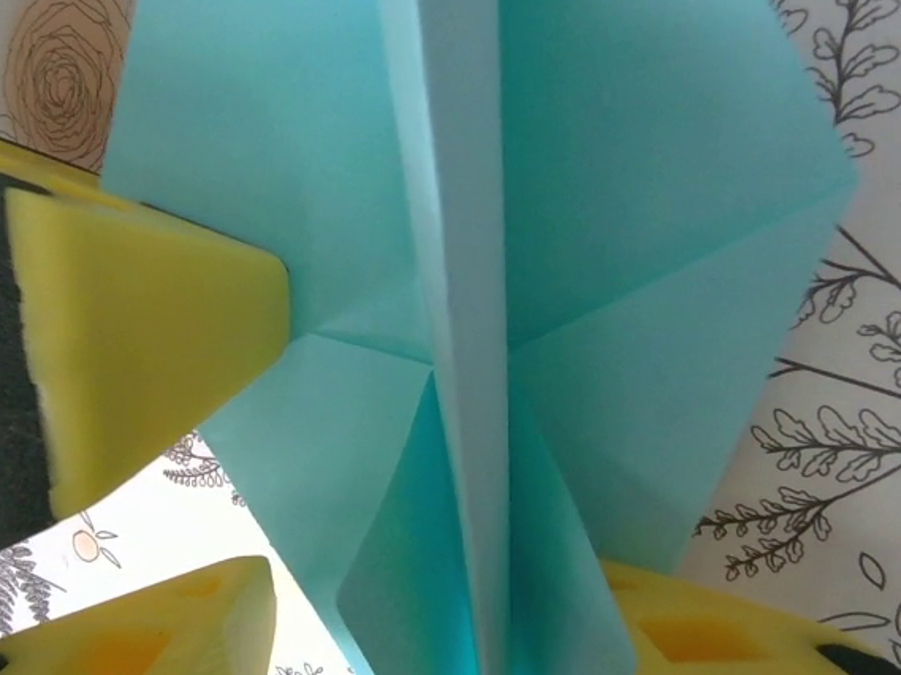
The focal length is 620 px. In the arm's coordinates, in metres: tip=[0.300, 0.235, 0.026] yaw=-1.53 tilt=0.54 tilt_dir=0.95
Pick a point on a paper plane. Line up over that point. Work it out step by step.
Paper plane: at (616, 203)
Spot straight below the gripper: (443, 541)
Error right in the image ≈ 0.029 m
Error up in the image ≈ 0.054 m
Image right, in the arm's axes = (cos(yaw), sin(yaw)) = (cos(-1.53), sin(-1.53)) = (0.041, -0.999)
Image up, in the arm's axes = (-sin(yaw), cos(yaw)) = (0.999, 0.041)
Move = error right * image right + error up * image up = 0.029 * (0.041, -0.999) + 0.054 * (0.999, 0.041) = (0.055, -0.027) m
New position = tip + move = (0.300, 0.235) + (0.055, -0.027) = (0.355, 0.208) m
Length of the move = sqrt(0.055^2 + (-0.027)^2) = 0.061 m
Lined up already (within 0.02 m)? 0.061 >= 0.02, so no
